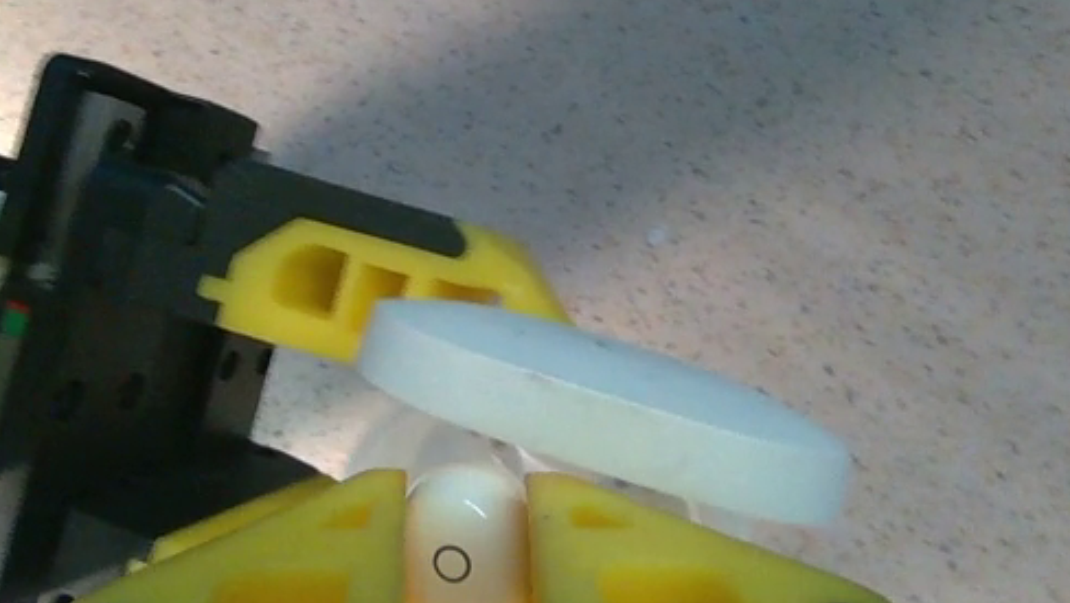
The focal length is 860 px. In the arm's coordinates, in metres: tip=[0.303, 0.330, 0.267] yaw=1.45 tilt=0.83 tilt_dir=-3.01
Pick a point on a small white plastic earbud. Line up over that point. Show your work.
Small white plastic earbud: at (465, 573)
Where the gripper would land: (469, 518)
Offset right in the image ≈ 0.001 m
Offset up in the image ≈ -0.006 m
Image right, in the arm's axes = (cos(yaw), sin(yaw)) = (cos(1.45), sin(1.45)) = (0.121, 0.993)
Image up, in the arm's axes = (-sin(yaw), cos(yaw)) = (-0.993, 0.121)
Move = offset right × image right + offset up × image up = 0.001 × (0.121, 0.993) + (-0.006) × (-0.993, 0.121) = (0.006, 0.000) m
Target = tip + move = (0.303, 0.330) + (0.006, 0.000) = (0.309, 0.330) m
Distance to move = √(0.006² + 0.000²) = 0.006 m
Lined up before the move (within 0.02 m)? 0.006 < 0.02, so yes
